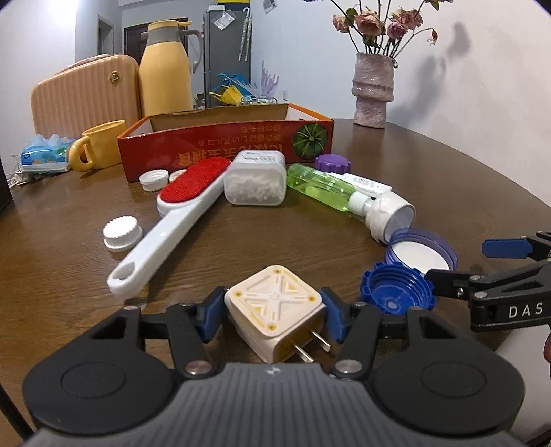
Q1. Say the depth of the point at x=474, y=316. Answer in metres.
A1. 0.107

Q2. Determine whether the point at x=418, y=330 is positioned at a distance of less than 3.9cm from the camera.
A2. no

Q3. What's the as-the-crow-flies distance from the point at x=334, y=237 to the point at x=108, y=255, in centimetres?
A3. 21.3

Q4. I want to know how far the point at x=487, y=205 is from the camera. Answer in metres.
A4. 0.314

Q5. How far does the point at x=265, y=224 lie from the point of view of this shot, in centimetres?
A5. 25.1

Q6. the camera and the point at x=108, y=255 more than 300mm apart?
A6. no

